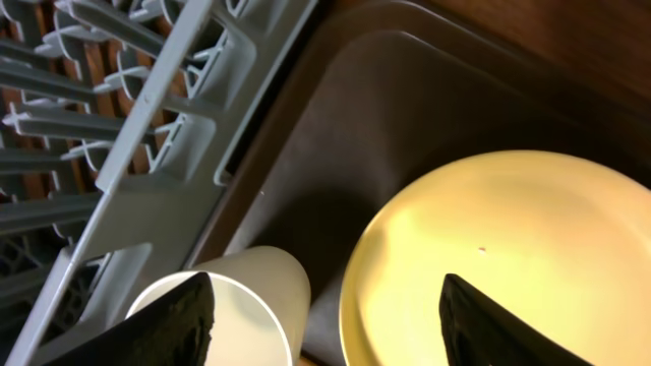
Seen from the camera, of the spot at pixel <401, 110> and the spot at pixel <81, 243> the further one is the spot at pixel <401, 110>.
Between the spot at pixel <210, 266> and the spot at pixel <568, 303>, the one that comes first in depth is the spot at pixel <210, 266>.
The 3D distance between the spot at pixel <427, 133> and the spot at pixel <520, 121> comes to five centimetres.
